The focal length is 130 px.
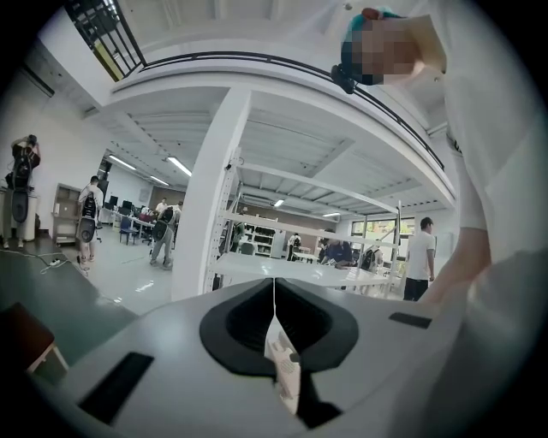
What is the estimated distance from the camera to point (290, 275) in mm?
1061

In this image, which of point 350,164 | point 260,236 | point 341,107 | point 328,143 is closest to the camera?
point 341,107

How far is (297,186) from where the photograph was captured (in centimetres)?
128.1

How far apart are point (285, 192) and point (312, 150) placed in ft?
4.000

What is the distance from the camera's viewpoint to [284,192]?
1.582 m

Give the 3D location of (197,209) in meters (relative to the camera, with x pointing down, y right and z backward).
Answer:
(-0.056, -0.521, -0.808)

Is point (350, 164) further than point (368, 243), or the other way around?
point (350, 164)

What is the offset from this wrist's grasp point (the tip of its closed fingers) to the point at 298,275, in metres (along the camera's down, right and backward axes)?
(0.464, 0.209, -0.961)

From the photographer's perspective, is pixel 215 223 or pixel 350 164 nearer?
pixel 215 223

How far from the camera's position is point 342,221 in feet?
16.074

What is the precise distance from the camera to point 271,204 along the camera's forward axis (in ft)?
13.846

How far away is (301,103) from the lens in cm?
101.1

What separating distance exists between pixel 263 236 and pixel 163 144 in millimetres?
4117

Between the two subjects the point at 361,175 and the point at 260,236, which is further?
the point at 260,236

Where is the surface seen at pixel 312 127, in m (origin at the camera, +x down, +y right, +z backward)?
(-1.309, 0.554, -1.606)

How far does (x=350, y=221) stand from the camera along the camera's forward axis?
460.5 centimetres

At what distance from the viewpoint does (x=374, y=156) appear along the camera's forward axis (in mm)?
1825

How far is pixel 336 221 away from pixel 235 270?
15.299 feet

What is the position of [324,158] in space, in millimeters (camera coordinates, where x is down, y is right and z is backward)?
(-1142, 993, -2287)

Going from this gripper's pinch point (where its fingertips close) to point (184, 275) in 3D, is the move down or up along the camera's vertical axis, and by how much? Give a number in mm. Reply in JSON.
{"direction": "down", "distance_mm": 362}

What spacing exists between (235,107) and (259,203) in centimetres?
341.1

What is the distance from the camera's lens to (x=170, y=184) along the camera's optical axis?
13.428 ft

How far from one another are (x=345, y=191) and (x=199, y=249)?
51.54 inches

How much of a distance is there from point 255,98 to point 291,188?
1.028m

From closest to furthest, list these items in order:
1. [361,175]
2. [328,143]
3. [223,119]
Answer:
1. [223,119]
2. [328,143]
3. [361,175]

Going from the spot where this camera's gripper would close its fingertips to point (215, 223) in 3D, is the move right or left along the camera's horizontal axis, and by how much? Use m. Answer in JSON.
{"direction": "left", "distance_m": 0.444}

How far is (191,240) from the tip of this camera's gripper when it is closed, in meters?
0.892
